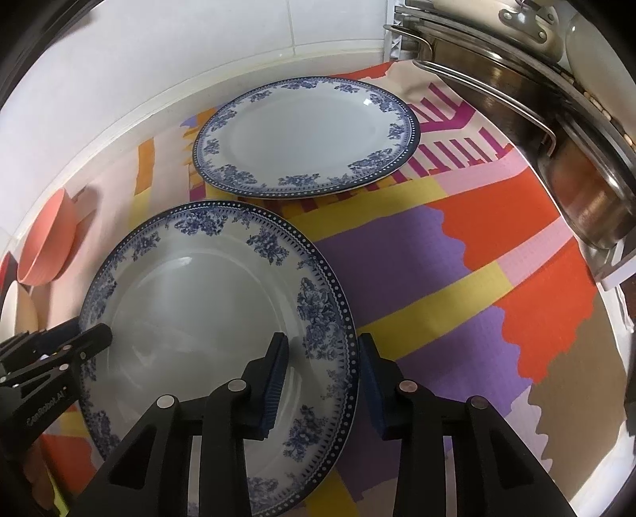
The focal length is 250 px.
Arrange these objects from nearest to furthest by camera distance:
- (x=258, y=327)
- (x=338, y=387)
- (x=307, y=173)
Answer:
(x=338, y=387) < (x=258, y=327) < (x=307, y=173)

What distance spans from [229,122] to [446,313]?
262 millimetres

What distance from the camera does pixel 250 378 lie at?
80mm

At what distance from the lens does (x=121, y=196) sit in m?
0.193

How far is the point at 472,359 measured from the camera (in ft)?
0.381

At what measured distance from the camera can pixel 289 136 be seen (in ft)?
0.653

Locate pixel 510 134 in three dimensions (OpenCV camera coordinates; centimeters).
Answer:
(21.2, -15.6, 17.9)

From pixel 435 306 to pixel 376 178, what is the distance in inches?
3.59

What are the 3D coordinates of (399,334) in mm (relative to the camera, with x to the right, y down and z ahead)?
(42, 33, 126)

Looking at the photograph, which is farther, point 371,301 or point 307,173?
point 307,173

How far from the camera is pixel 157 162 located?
206 millimetres

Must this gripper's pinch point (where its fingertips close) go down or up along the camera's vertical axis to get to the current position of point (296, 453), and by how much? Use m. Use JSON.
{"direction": "down", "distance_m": 0.047}

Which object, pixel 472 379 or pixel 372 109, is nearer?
pixel 472 379

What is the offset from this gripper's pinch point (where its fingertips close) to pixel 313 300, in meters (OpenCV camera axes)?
(-0.005, -0.023, -0.006)

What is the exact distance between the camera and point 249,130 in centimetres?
20.6

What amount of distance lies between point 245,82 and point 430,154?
232mm

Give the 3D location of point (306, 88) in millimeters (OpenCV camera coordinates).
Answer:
(-18, -220, 231)

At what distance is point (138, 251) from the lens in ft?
0.483

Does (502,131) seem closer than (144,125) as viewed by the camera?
Yes

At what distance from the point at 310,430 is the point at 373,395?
0.041 m

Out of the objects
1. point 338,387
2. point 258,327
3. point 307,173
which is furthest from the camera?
point 307,173

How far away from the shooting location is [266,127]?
0.207 metres

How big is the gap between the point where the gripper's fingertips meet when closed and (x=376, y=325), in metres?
0.030

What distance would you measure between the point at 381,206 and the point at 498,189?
0.118 m

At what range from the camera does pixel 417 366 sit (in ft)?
0.388

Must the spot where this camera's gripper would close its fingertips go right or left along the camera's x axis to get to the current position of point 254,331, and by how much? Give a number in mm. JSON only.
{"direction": "left", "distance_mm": 37}

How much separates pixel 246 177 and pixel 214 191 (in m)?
0.033
